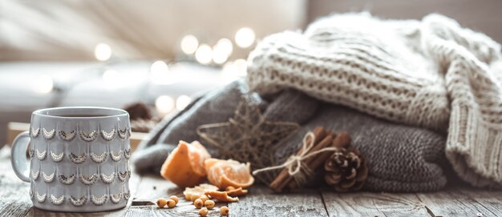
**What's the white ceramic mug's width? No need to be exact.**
11 centimetres.

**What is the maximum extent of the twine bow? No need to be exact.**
9 centimetres.

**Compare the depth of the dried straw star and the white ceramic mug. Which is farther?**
The dried straw star.

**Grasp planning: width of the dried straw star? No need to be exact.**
11 centimetres.

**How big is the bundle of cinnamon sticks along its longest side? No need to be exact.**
10 centimetres.

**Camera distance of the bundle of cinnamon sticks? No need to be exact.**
109 centimetres.

